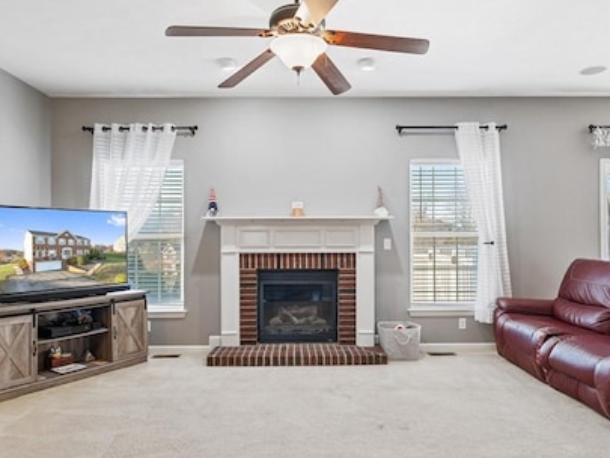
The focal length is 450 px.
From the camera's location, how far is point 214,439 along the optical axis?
2.64 meters

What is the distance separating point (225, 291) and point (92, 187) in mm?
1743

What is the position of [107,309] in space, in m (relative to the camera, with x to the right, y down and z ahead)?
(-1.84, 0.75, 4.10)

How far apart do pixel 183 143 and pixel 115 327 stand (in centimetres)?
201

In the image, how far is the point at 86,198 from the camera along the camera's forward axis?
4.76 metres

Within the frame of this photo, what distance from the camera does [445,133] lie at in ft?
16.0

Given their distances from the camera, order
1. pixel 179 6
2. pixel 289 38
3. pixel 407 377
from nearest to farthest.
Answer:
pixel 289 38 < pixel 179 6 < pixel 407 377

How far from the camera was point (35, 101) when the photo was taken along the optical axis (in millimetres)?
4524

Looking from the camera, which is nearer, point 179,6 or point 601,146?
point 179,6

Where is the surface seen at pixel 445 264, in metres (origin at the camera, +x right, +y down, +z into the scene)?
(1.53, 0.39, 4.89)

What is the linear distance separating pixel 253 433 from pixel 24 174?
3.41 m

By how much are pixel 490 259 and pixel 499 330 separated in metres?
0.73

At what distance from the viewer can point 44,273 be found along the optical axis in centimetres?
371

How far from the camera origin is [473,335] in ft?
15.8

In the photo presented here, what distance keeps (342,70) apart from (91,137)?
109 inches

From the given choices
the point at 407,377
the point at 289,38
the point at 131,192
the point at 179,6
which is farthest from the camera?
the point at 131,192

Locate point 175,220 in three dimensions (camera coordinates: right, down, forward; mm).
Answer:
(-1403, -85, 4807)

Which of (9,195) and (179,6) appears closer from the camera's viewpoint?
(179,6)

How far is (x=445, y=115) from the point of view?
4871 millimetres

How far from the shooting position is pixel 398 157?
15.9 ft

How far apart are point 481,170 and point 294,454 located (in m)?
3.50

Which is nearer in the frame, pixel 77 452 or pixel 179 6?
pixel 77 452

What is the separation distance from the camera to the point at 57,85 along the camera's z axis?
4.41m
